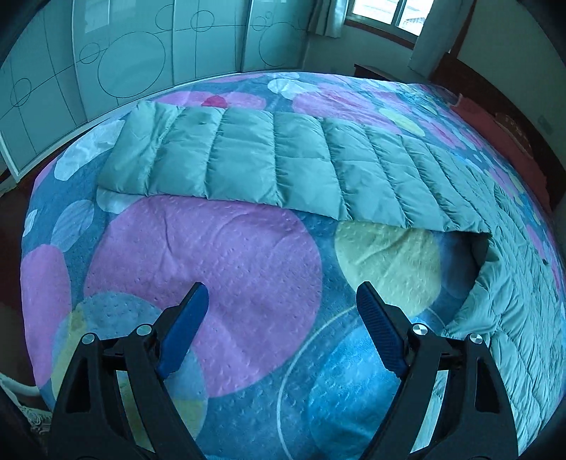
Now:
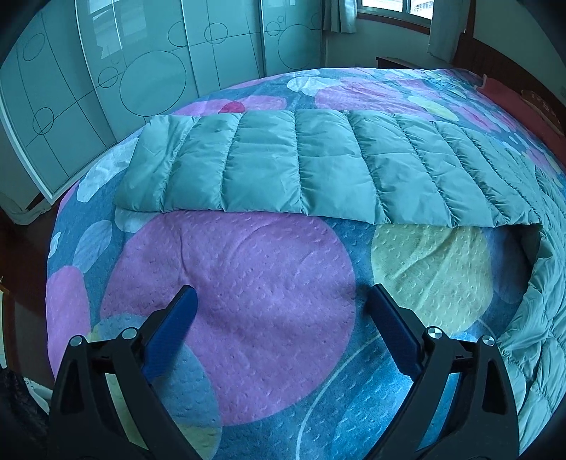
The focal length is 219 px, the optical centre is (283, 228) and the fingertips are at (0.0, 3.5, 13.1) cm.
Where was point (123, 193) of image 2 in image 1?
[108, 174]
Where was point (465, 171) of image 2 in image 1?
[422, 182]
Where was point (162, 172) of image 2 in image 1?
[148, 157]
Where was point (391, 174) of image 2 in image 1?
[355, 179]
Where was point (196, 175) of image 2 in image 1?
[182, 163]
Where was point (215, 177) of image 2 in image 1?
[200, 167]
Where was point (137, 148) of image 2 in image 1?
[124, 131]
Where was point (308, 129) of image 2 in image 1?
[285, 131]
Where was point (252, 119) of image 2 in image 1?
[234, 116]
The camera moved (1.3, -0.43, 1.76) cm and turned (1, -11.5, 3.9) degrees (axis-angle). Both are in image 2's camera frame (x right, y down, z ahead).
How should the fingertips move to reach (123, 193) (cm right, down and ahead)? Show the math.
Match in image 1: (108, 174)
Lens distortion: too large to triangulate
Depth by eye ≈ 14.5 cm
Right of the camera ≈ -13.3 cm
Down from the camera ≈ -3.0 cm
Offset = (right, down, depth) - fingertips = (-13.3, -3.0, 14.5) - (0.0, 3.5, 13.1) = (-13.3, -6.5, 1.4) cm
If I closed now, would that point be between the fingertips? no
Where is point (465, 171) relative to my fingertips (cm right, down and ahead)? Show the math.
Match in image 1: (422, 182)
Lens distortion: too large to triangulate
Depth by eye ≈ 14.0 cm
Right of the camera ≈ 16.3 cm
Down from the camera ≈ -5.2 cm
Offset = (right, down, depth) - fingertips = (16.3, -5.2, 14.0) - (0.0, 3.5, 13.1) = (16.3, -8.7, 0.9) cm
If I closed now, would that point be between the fingertips? no
